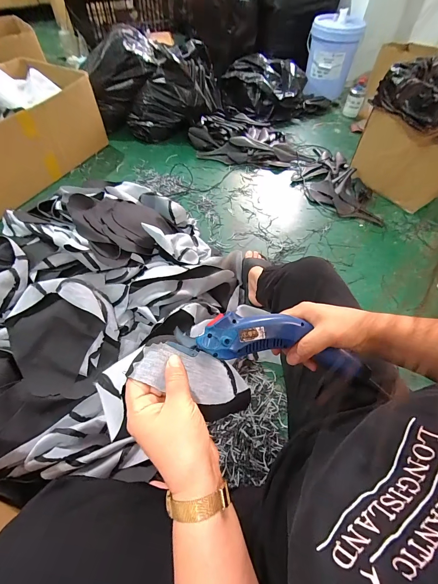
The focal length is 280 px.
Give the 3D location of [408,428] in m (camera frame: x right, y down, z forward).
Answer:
(0.157, 0.113, 0.235)

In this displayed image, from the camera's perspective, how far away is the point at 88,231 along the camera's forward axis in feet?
2.50

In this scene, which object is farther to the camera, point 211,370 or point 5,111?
point 5,111

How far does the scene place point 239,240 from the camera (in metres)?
1.11

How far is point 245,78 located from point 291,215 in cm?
92.5

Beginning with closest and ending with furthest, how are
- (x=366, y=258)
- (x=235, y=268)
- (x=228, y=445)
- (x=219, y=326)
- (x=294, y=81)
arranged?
(x=219, y=326) → (x=228, y=445) → (x=235, y=268) → (x=366, y=258) → (x=294, y=81)

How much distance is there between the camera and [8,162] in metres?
1.10

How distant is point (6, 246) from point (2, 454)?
46.1 cm

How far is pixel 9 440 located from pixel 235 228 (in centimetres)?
94.0

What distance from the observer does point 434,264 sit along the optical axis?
3.493 ft

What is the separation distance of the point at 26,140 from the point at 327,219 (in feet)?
4.03

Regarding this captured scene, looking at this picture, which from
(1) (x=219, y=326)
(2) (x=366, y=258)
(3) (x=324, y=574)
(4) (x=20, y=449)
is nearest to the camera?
(3) (x=324, y=574)

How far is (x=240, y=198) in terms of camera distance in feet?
4.10

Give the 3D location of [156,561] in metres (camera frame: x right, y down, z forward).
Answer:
(-0.063, 0.267, 0.282)

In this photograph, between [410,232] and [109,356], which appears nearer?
[109,356]

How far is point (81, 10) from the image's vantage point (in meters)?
1.71

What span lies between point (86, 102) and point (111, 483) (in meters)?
1.45

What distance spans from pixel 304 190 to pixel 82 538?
1.33 metres

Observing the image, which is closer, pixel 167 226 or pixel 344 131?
pixel 167 226

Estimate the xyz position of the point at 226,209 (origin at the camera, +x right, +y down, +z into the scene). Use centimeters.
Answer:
(3.2, -35.3, 121.4)

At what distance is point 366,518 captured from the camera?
0.651ft

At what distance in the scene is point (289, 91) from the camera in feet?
5.04

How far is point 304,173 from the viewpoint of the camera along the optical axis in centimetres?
135.4
